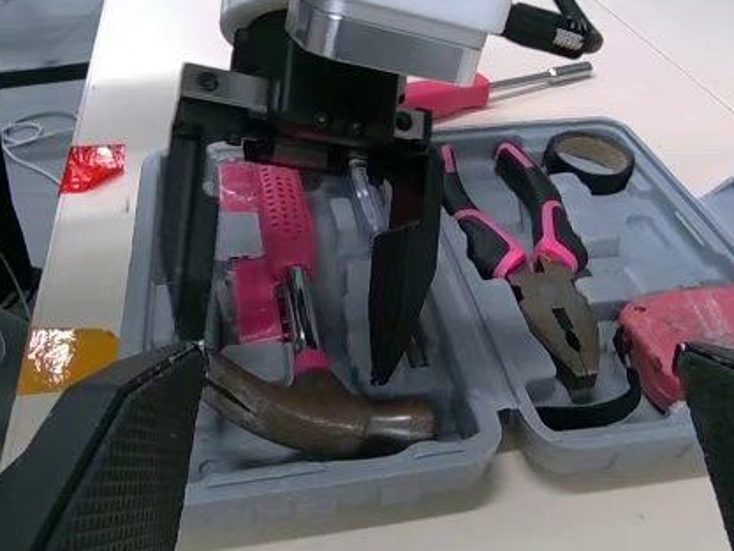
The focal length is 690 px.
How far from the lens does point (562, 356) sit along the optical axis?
0.241m

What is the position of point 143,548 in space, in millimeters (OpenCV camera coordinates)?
(-25, 30, 75)

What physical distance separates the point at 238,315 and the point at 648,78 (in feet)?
1.135

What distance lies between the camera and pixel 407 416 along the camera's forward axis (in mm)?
220

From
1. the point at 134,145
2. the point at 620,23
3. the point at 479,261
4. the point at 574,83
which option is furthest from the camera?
the point at 620,23

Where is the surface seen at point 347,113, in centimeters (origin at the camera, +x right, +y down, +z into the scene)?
(-0.5, -4.5, 19.3)

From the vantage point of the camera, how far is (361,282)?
0.911 ft

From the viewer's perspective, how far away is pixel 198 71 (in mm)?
194

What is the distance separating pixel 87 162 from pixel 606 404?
29.2 cm

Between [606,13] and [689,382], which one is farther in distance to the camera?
[606,13]

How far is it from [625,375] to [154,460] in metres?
0.200

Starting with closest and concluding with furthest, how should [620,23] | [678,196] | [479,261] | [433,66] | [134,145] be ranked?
[433,66], [479,261], [678,196], [134,145], [620,23]

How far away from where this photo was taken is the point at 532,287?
26.9cm

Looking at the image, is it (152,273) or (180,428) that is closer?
(180,428)

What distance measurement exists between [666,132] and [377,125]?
0.888ft

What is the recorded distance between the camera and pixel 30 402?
24.6 cm

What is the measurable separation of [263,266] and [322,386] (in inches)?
2.83

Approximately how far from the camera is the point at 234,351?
0.803 feet

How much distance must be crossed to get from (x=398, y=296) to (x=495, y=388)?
0.153ft

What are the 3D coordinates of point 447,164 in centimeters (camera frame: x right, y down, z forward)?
(4.0, -5.4, 33.2)

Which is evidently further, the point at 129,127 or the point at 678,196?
the point at 129,127

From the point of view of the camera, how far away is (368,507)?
0.214 meters

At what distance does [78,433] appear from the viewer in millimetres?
68
